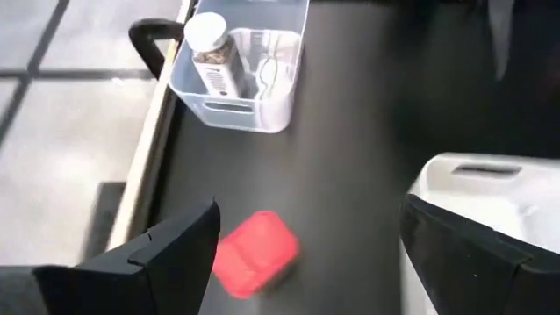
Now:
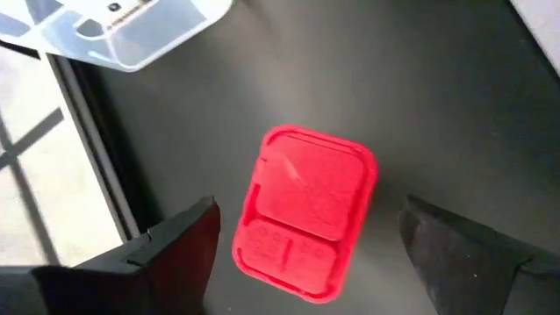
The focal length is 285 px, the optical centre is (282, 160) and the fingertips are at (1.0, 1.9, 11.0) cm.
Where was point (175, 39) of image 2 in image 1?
[241, 127]
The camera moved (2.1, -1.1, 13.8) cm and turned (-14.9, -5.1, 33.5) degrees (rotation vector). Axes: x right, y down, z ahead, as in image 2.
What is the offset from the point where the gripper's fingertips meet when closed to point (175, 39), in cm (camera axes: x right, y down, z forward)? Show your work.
Match in image 1: (241, 127)
Lens distortion: small
Corrected for the turn = (241, 127) rotated by (14.9, 5.1, -33.5) degrees = (230, 76)
Parallax in x = 230 - 175 = 55 px
Pixels from centre = 230 - 282 = -52 px
Depth = (focal length · move right - pixels from centre · move ahead) / parallax = (285 · 2.1 - (-52) · 13.8) / 55 = (598.5 - (-717.6)) / 55 = 1316.1 / 55 = 23.9 cm
Right of the camera = (x - centre x) · depth / focal length = (175 - 282) · 23.9 / 285 = -9.0 cm
Down from the camera = (y - centre y) · depth / focal length = (39 - 160) · 23.9 / 285 = -10.1 cm
Offset = (right, down, depth) - fingertips = (-9.0, -10.1, 23.9) - (1.0, 1.9, 11.0) = (-10.0, -12.0, 12.9) cm
Between the fingers? no
